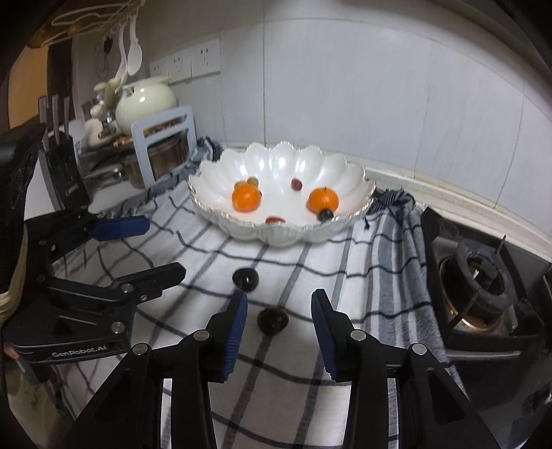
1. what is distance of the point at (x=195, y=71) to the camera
36.7 cm
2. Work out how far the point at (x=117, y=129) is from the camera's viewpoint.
38.3 cm
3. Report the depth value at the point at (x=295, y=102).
36.9 cm
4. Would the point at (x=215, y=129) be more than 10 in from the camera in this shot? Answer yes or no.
Yes
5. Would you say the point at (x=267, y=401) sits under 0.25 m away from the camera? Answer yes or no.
Yes
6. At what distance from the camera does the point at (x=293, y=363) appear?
16.4 cm
